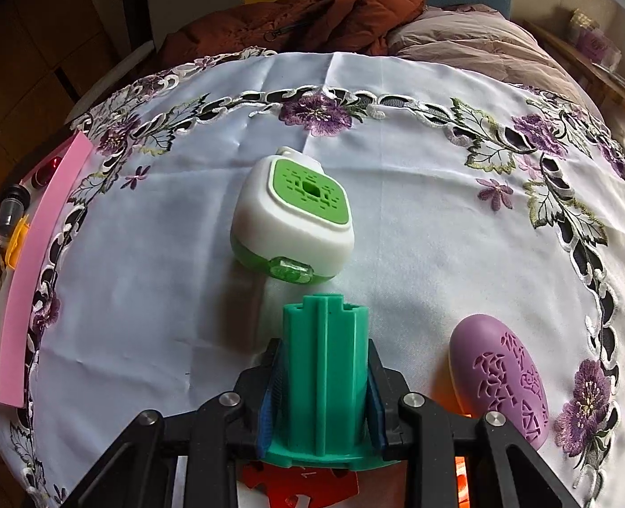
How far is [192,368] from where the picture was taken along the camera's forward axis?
11.7 cm

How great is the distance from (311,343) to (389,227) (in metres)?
0.084

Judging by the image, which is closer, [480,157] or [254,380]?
[254,380]

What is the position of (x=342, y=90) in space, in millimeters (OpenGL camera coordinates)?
(24, 143, -209)

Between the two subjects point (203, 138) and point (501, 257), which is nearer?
point (501, 257)

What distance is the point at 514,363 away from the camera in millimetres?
81

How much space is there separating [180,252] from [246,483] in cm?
12.5

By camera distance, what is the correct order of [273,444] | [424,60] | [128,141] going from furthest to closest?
1. [424,60]
2. [128,141]
3. [273,444]

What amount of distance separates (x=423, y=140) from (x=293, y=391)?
0.581 ft

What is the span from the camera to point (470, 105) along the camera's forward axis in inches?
7.61

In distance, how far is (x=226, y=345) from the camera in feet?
0.398

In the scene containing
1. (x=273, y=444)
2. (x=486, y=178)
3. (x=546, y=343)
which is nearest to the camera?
(x=273, y=444)

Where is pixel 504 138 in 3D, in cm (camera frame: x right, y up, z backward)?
(15.6, 9.9, -17.2)

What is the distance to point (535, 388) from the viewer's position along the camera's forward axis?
0.076m

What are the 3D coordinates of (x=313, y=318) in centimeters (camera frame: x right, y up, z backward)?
(0.0, -2.0, -8.6)

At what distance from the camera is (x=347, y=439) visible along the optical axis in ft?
0.242

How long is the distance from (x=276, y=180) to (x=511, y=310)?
131 millimetres

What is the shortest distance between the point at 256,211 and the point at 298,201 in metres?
0.016

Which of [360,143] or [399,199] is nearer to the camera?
[399,199]

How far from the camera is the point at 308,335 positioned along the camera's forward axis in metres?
0.085

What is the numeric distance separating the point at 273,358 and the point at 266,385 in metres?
0.016

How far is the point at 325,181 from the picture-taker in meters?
0.123

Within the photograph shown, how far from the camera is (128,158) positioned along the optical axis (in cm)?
20.1
